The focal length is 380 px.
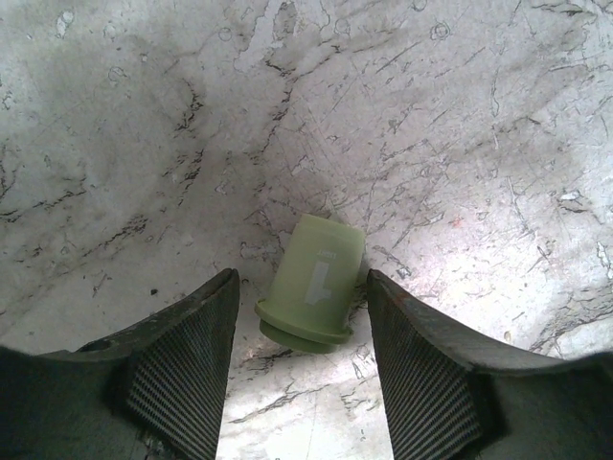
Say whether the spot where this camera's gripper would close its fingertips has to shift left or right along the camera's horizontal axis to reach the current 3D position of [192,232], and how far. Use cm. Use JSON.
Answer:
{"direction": "left", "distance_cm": 3.9}

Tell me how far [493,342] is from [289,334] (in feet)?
0.208

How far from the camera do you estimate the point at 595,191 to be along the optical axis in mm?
144

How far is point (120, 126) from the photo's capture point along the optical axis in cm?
14.2

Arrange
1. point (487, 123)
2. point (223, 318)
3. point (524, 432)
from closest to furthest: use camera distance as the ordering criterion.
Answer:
point (524, 432), point (223, 318), point (487, 123)

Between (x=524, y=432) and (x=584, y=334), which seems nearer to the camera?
(x=524, y=432)

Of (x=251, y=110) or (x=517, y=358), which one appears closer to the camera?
(x=517, y=358)

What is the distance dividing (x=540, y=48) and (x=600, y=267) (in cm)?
8.9

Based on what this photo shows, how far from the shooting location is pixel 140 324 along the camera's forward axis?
9.0 centimetres

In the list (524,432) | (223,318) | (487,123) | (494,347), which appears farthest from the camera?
(487,123)

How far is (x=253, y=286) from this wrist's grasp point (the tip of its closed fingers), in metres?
0.016

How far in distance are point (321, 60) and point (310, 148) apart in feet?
0.103

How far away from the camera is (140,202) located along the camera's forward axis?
0.482ft

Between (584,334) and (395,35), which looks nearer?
(395,35)

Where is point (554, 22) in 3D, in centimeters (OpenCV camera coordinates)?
(8.9, -7.5, 13.3)

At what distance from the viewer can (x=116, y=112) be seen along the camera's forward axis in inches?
5.54

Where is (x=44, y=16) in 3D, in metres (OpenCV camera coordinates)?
(-0.095, -0.078, 0.135)

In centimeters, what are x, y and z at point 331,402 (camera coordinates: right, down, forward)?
(1.1, 7.4, 16.2)

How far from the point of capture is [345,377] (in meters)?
0.160

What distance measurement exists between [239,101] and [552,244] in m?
0.134

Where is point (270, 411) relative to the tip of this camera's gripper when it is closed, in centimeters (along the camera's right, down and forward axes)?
(-0.9, 6.1, 1.4)

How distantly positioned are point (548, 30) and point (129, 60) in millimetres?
153

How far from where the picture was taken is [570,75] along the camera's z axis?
0.136 meters

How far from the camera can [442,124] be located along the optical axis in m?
0.140

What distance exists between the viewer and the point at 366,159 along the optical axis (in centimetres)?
14.3

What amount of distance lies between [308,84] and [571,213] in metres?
0.113

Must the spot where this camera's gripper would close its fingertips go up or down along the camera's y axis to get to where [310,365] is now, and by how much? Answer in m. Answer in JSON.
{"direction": "down", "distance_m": 0.039}
